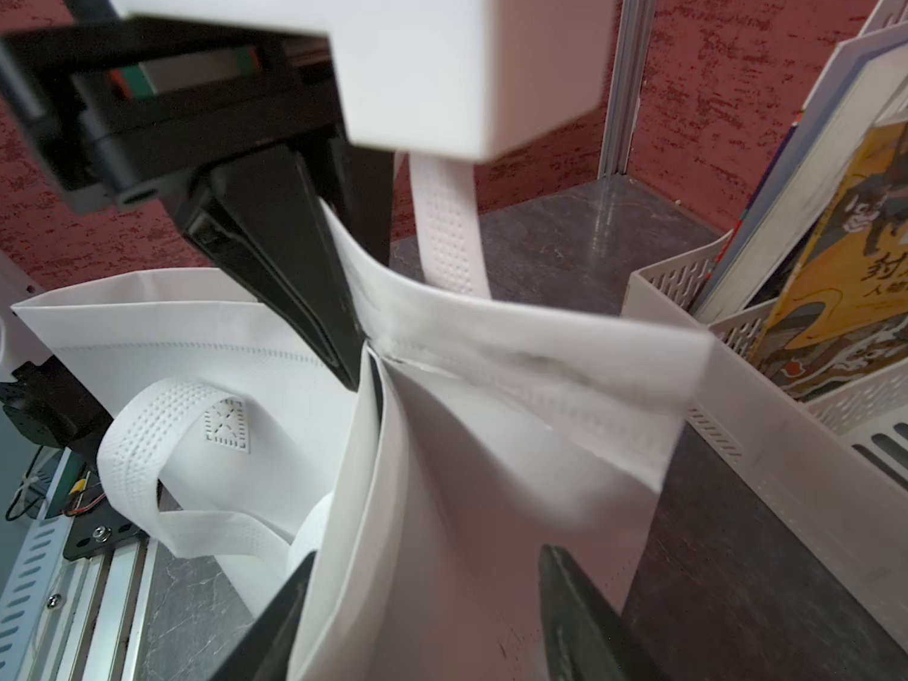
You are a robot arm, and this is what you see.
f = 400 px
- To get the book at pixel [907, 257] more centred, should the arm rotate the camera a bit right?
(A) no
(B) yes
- B
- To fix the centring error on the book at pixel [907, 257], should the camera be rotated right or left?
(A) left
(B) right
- B
